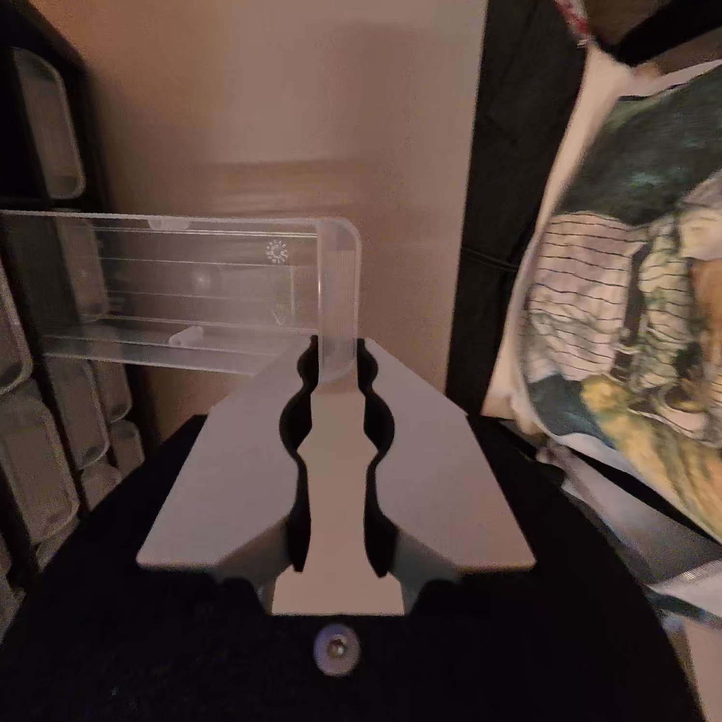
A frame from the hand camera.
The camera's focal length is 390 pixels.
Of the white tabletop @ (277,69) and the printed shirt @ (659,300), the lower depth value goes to the white tabletop.
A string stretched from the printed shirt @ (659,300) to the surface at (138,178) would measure 36cm.
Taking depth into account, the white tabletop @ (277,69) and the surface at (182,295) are 17cm apart.
